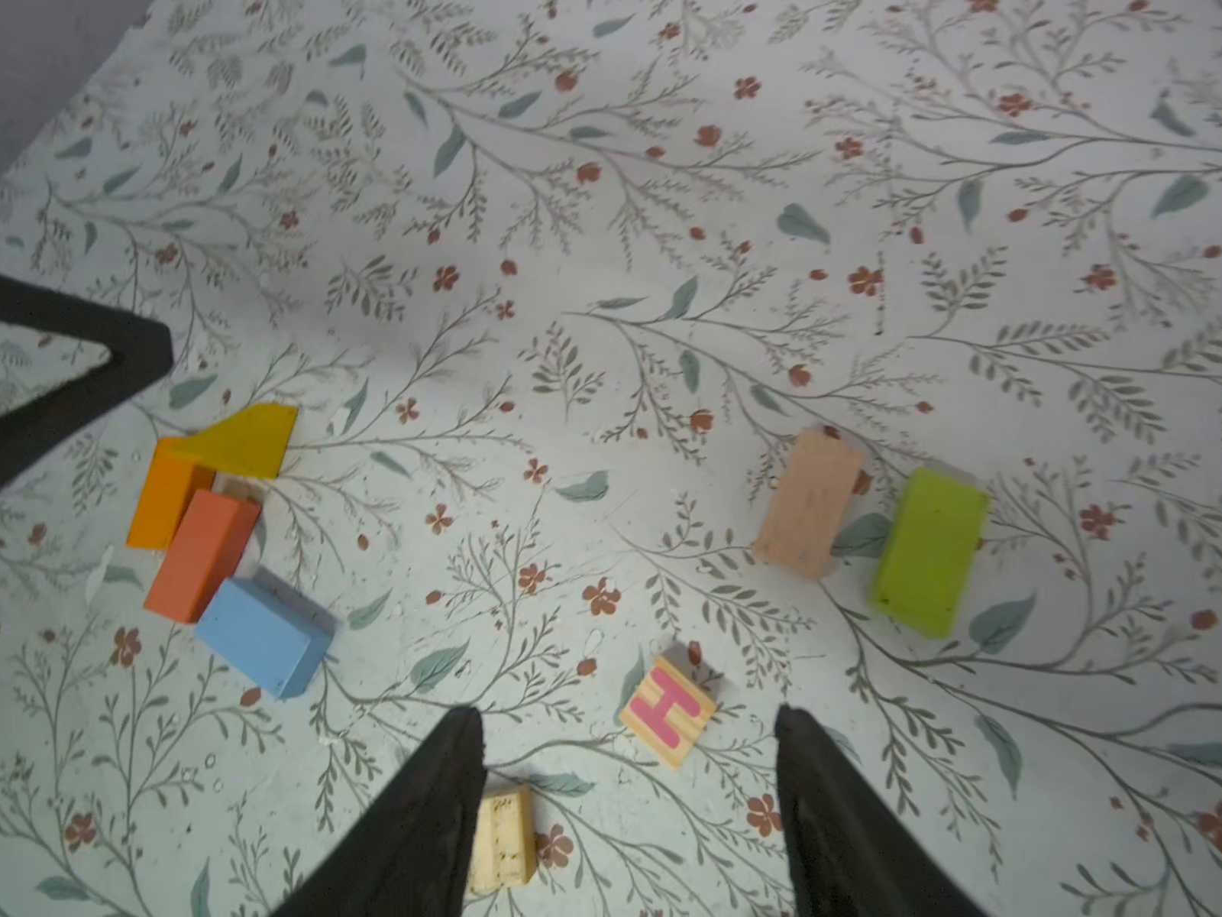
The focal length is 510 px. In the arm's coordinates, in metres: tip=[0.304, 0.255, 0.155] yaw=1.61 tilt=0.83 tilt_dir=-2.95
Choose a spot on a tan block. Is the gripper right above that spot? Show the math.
Tan block: at (667, 714)
Spot straight below the gripper: (676, 685)
Error right in the image ≈ -0.003 m
Error up in the image ≈ -0.011 m
Image right, in the arm's axes = (cos(yaw), sin(yaw)) = (cos(1.61), sin(1.61)) = (-0.039, 0.999)
Image up, in the arm's axes = (-sin(yaw), cos(yaw)) = (-0.999, -0.039)
Move = error right * image right + error up * image up = -0.003 * (-0.039, 0.999) + (-0.011) * (-0.999, -0.039) = (0.011, -0.003) m
New position = tip + move = (0.304, 0.255) + (0.011, -0.003) = (0.315, 0.252) m
Distance to move = sqrt(0.011^2 + (-0.003)^2) = 0.011 m
Lined up (within 0.02 m)? 0.011 < 0.02, so yes
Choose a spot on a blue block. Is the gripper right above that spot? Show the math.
Blue block: at (260, 635)
Spot straight below the gripper: (676, 685)
Error right in the image ≈ -0.198 m
Error up in the image ≈ 0.020 m
Image right, in the arm's axes = (cos(yaw), sin(yaw)) = (cos(1.61), sin(1.61)) = (-0.039, 0.999)
Image up, in the arm's axes = (-sin(yaw), cos(yaw)) = (-0.999, -0.039)
Move = error right * image right + error up * image up = -0.198 * (-0.039, 0.999) + 0.020 * (-0.999, -0.039) = (-0.012, -0.199) m
New position = tip + move = (0.304, 0.255) + (-0.012, -0.199) = (0.292, 0.056) m
Distance to move = sqrt((-0.012)^2 + (-0.199)^2) = 0.199 m
Lined up (within 0.02 m)? 0.199 >= 0.02, so no
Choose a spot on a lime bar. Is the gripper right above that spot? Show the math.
Lime bar: at (921, 578)
Spot straight below the gripper: (676, 685)
Error right in the image ≈ 0.103 m
Error up in the image ≈ 0.038 m
Image right, in the arm's axes = (cos(yaw), sin(yaw)) = (cos(1.61), sin(1.61)) = (-0.039, 0.999)
Image up, in the arm's axes = (-sin(yaw), cos(yaw)) = (-0.999, -0.039)
Move = error right * image right + error up * image up = 0.103 * (-0.039, 0.999) + 0.038 * (-0.999, -0.039) = (-0.042, 0.101) m
New position = tip + move = (0.304, 0.255) + (-0.042, 0.101) = (0.262, 0.356) m
Distance to move = sqrt((-0.042)^2 + 0.101^2) = 0.109 m
Lined up (within 0.02 m)? 0.109 >= 0.02, so no
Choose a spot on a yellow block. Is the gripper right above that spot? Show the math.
Yellow block: at (239, 447)
Spot straight below the gripper: (676, 685)
Error right in the image ≈ -0.222 m
Error up in the image ≈ 0.107 m
Image right, in the arm's axes = (cos(yaw), sin(yaw)) = (cos(1.61), sin(1.61)) = (-0.039, 0.999)
Image up, in the arm's axes = (-sin(yaw), cos(yaw)) = (-0.999, -0.039)
Move = error right * image right + error up * image up = -0.222 * (-0.039, 0.999) + 0.107 * (-0.999, -0.039) = (-0.098, -0.226) m
New position = tip + move = (0.304, 0.255) + (-0.098, -0.226) = (0.206, 0.029) m
Distance to move = sqrt((-0.098)^2 + (-0.226)^2) = 0.246 m
Lined up (within 0.02 m)? 0.246 >= 0.02, so no
